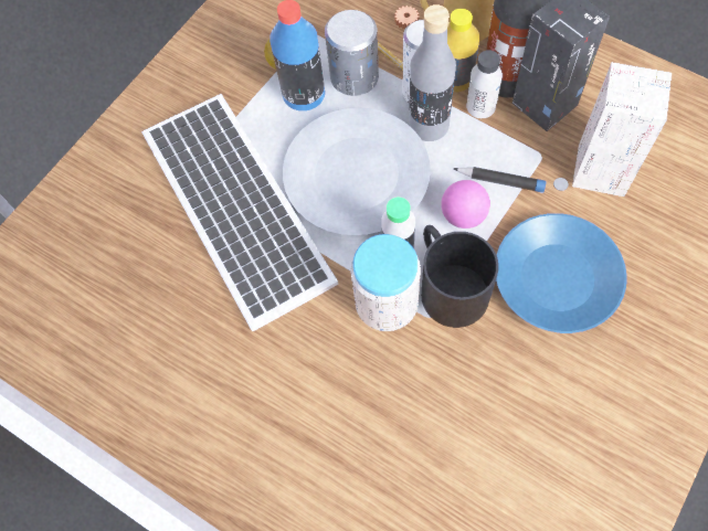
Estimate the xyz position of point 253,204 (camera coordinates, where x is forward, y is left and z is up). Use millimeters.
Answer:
(1075, 140, 85)

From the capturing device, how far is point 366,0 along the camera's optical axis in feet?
4.053

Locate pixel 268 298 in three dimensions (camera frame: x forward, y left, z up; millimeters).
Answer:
(1014, 112, -44)

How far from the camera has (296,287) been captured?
1.018 meters

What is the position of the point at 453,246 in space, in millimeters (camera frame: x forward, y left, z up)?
(979, -128, 24)

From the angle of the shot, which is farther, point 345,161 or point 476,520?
point 345,161

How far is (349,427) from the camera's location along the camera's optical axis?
0.955 meters

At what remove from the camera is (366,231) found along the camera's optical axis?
1.049 m

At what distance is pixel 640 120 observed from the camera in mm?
910

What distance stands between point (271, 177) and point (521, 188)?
0.355 m

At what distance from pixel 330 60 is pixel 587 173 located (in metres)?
0.397

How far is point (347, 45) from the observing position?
3.480 feet

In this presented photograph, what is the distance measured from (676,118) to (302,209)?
0.568m

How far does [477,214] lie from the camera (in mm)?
1010

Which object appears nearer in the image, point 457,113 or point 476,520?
point 476,520

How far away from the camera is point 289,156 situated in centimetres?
110.4

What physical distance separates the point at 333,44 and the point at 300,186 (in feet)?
0.660

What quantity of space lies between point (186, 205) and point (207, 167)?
66mm

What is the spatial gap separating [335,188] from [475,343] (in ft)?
0.979

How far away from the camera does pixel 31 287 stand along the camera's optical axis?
1057mm
